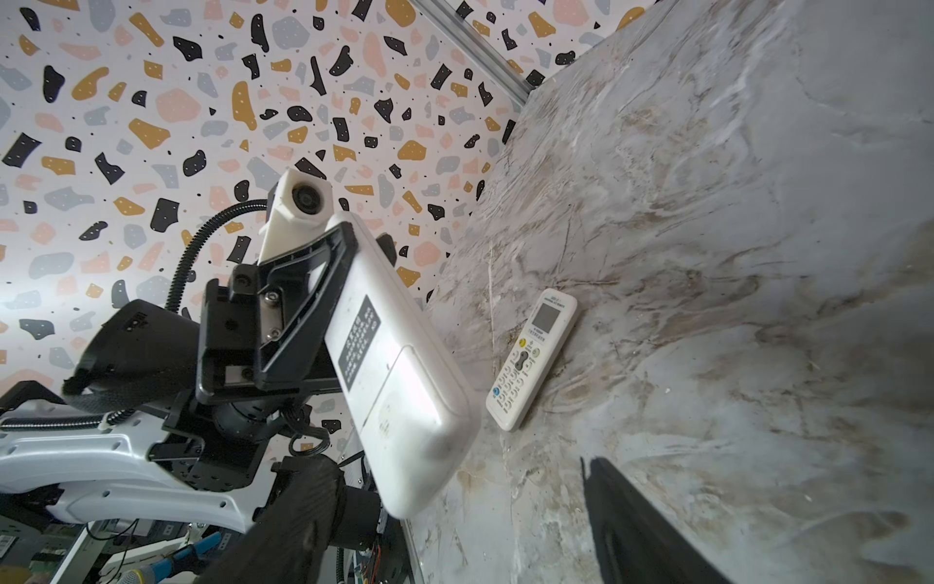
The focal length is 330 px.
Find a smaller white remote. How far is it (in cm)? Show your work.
Position in the image: (546, 329)
Opposite edges: (496, 422), (565, 294)
Apparent span = √((565 - 496)² + (422 - 294)²) = 145 px
Actual span ≈ 13.0 cm
Depth = focal length · actual span / apparent span = 330 · 13.0 / 145 = 29.6 cm
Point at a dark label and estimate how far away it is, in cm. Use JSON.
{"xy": [365, 327], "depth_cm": 13.4}
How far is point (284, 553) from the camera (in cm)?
6.9
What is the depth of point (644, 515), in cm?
7.0
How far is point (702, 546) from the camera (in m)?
0.168
